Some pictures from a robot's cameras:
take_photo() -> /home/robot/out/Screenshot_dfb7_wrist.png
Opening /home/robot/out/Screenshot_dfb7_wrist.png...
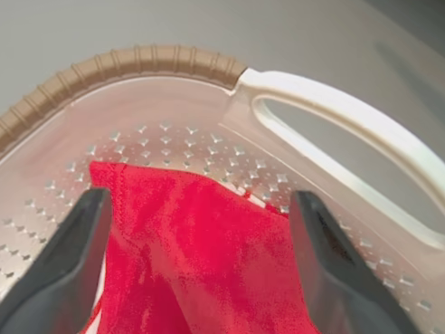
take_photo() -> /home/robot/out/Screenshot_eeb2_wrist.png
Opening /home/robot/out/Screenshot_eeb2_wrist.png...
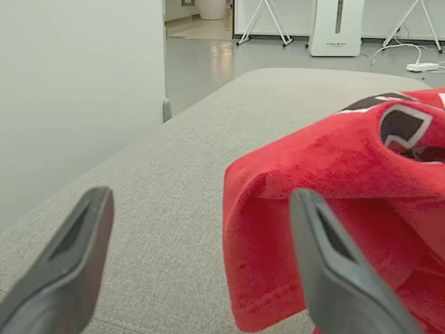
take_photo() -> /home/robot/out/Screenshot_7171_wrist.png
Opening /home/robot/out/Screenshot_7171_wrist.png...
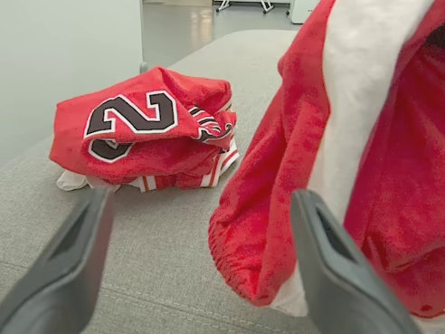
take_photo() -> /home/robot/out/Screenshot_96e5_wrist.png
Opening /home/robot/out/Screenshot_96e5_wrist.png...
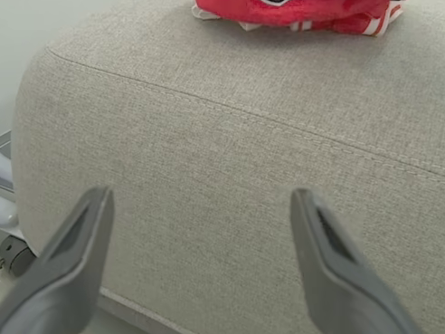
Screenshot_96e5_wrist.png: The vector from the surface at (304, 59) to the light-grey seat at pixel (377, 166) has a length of 9.9 centimetres.
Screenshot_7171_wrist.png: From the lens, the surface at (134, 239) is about 36.5 centimetres away.
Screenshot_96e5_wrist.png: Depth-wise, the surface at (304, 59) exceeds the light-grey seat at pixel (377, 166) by 5.2 centimetres.
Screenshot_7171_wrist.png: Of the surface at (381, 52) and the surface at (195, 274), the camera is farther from the surface at (195, 274).
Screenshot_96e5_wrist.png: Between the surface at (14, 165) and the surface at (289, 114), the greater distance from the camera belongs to the surface at (14, 165).
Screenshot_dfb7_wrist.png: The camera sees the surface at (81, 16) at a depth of 33.4 centimetres.
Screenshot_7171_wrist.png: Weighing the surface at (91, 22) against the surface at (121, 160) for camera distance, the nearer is the surface at (121, 160).
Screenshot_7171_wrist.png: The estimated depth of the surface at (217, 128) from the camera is 39.2 centimetres.
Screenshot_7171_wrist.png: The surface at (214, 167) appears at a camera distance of 40.8 centimetres.
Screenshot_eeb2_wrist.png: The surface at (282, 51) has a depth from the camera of 351.7 centimetres.
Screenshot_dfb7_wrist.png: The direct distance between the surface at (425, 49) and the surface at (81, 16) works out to 26.9 centimetres.
